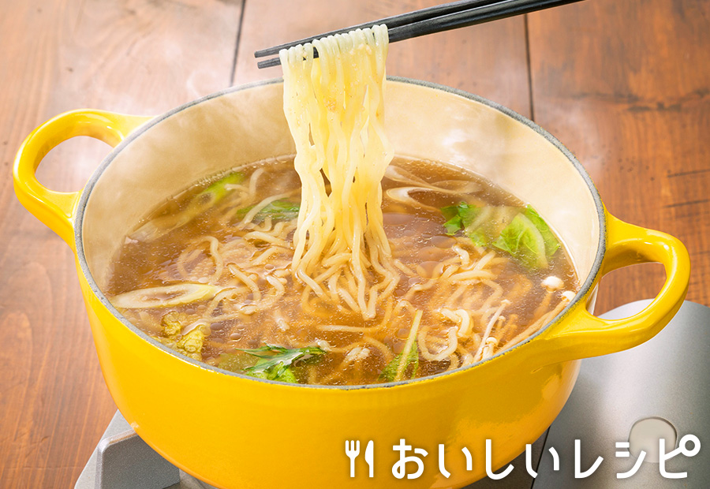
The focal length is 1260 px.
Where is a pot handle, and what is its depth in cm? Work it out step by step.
Position in the image: (637, 325)
Edges: (551, 363), (674, 238)
Size in the image = sqrt((674 - 551)^2 + (363 - 238)^2) = 175 px
True size ≈ 6.7 cm
Distance from the camera = focal length * true size / size in the image = 1260 * 6.7 / 175 = 48.2 cm
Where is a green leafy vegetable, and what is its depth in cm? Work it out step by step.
Position in the image: (278, 361)
Edges: (244, 369), (325, 352)
Size in the image = sqrt((325 - 244)^2 + (369 - 352)^2) = 83 px
True size ≈ 3.4 cm
Distance from the camera = focal length * true size / size in the image = 1260 * 3.4 / 83 = 51.6 cm
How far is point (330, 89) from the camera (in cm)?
57.1
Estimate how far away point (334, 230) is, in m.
0.61
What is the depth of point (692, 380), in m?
0.58
